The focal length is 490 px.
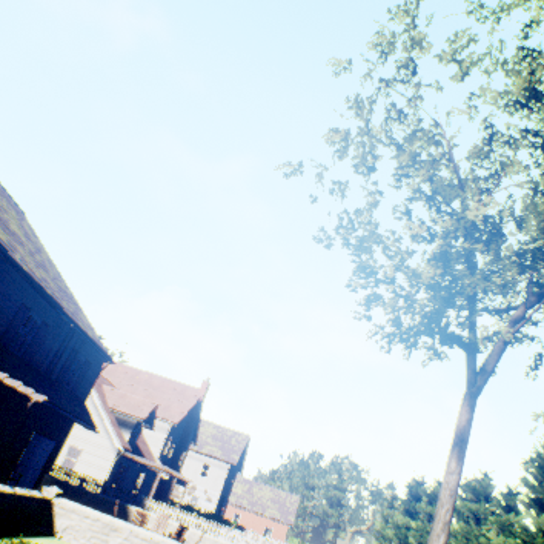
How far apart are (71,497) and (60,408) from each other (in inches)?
213

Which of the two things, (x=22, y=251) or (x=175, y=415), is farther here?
(x=175, y=415)

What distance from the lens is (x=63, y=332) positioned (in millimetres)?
21640

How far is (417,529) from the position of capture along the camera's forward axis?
5240 centimetres

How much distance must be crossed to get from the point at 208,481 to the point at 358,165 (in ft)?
163

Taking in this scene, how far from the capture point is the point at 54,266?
80.6ft

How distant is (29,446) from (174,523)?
7238mm

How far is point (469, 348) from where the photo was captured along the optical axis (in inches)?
715

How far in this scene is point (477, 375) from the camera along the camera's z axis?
59.6 ft

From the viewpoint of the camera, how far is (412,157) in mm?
18576

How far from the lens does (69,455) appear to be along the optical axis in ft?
105

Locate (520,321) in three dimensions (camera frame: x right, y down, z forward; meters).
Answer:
(9.81, 1.98, 19.24)

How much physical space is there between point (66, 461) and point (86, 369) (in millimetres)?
10977

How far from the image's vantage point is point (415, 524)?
52.0m

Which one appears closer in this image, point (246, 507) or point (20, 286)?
point (20, 286)

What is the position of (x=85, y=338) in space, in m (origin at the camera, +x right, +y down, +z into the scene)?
(-8.80, 3.17, 23.42)

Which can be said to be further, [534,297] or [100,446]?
[100,446]

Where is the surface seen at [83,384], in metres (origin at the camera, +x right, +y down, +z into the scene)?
(-9.38, 5.66, 24.77)

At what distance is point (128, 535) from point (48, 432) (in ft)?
37.0

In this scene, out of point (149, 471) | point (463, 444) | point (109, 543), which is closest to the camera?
point (109, 543)

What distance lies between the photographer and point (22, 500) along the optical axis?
40.5 ft

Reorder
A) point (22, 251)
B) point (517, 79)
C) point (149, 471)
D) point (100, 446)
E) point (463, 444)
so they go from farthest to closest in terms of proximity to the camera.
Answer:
point (149, 471) > point (100, 446) > point (22, 251) > point (463, 444) > point (517, 79)

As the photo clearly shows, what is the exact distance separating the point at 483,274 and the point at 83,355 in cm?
2064
